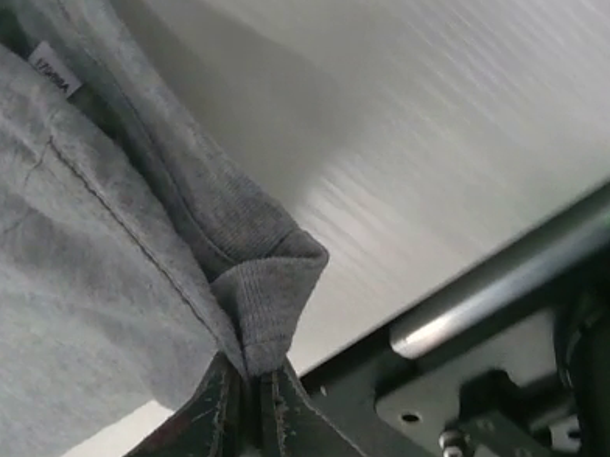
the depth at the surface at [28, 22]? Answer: 16.0 centimetres
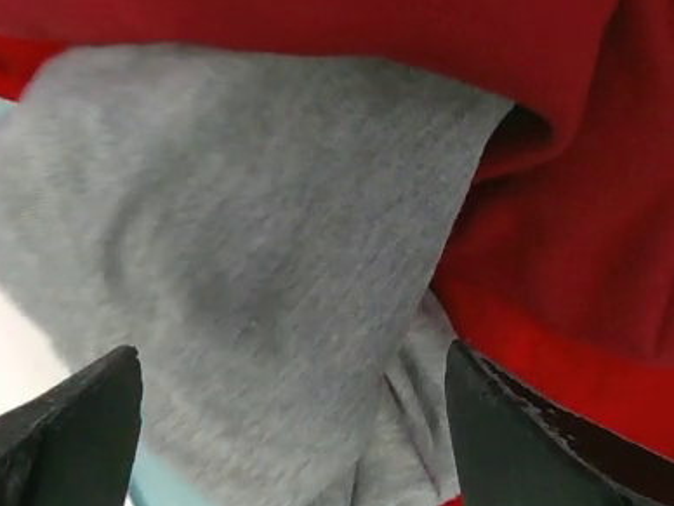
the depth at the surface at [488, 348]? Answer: 21.7 centimetres
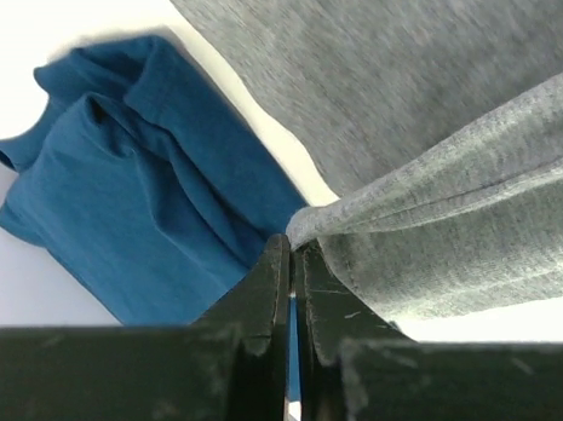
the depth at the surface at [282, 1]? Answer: 14.0 centimetres
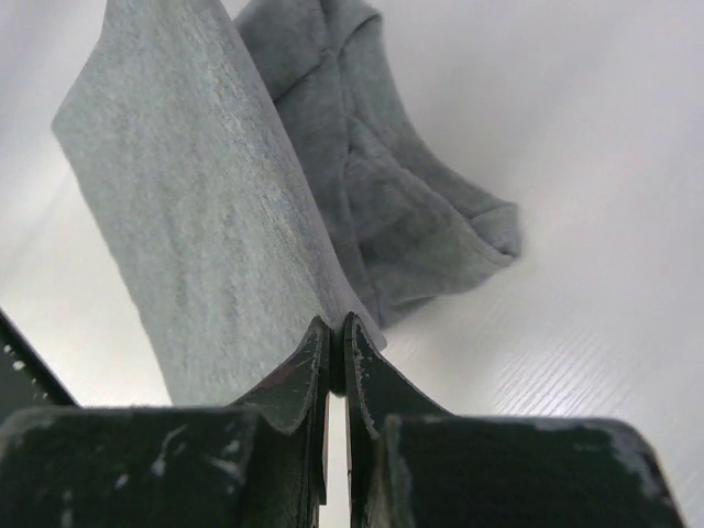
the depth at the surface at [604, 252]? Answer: 22.7 centimetres
